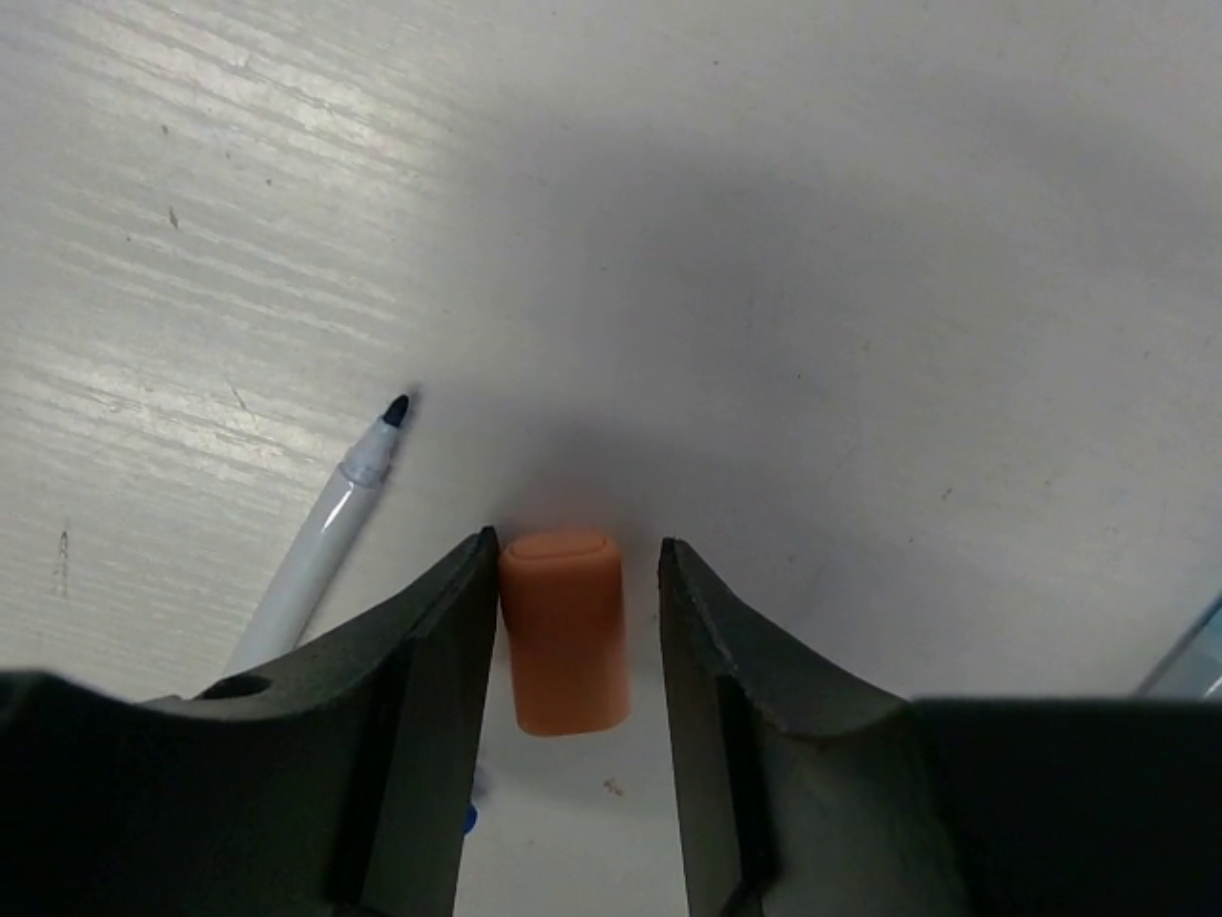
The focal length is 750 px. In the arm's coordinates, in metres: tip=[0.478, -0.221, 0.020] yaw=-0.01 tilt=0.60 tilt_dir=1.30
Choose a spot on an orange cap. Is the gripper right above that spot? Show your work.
Orange cap: pixel (566, 631)
Spot straight below the gripper: (578, 552)
Error right in the picture ≈ -0.004 m
Error up in the picture ≈ -0.012 m
Picture right, in the arm's axes = (cos(yaw), sin(yaw)) = (cos(-0.01), sin(-0.01)) = (1.000, -0.010)
Picture up, in the arm's axes = (-sin(yaw), cos(yaw)) = (0.010, 1.000)
Move = error right × picture right + error up × picture up = -0.004 × (1.000, -0.010) + (-0.012) × (0.010, 1.000) = (-0.004, -0.012) m
Target = tip + move = (0.478, -0.221) + (-0.004, -0.012) = (0.474, -0.233) m
Length of the move = √((-0.004)² + (-0.012)²) = 0.013 m
Lined up (within 0.02 m)? 0.013 < 0.02, so yes
